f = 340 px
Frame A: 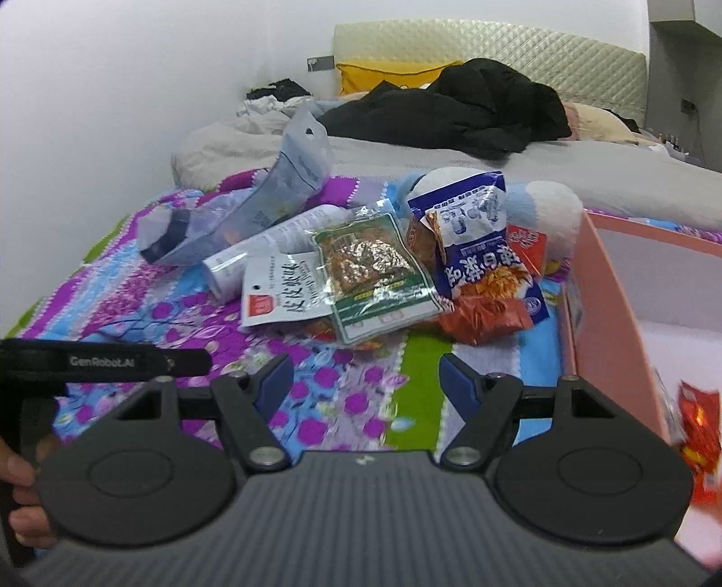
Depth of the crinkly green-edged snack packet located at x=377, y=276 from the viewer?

33.8 centimetres.

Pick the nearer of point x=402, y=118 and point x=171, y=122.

Point x=402, y=118.

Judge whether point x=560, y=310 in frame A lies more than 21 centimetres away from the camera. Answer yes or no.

Yes.

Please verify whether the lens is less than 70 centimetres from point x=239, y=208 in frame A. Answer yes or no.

Yes.

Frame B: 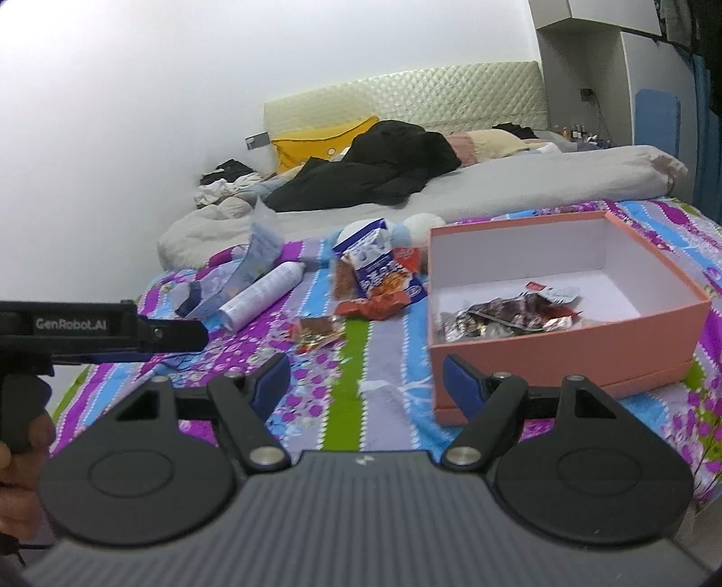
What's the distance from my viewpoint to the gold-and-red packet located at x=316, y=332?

55.1 centimetres.

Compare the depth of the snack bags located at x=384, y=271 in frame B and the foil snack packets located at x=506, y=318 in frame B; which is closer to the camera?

The foil snack packets.

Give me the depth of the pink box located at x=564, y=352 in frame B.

26.1 centimetres.

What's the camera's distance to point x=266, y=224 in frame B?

69.7 centimetres.

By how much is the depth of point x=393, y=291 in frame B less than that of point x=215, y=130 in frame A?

17.4 centimetres.

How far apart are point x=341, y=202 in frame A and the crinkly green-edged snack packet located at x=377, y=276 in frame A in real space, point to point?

18.7 centimetres.

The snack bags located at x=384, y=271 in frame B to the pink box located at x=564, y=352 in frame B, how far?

37.0 centimetres.

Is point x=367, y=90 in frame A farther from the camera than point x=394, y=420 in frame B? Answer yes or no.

Yes.

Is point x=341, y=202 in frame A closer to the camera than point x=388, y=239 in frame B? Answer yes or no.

Yes.

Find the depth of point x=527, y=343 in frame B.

26.5 centimetres.

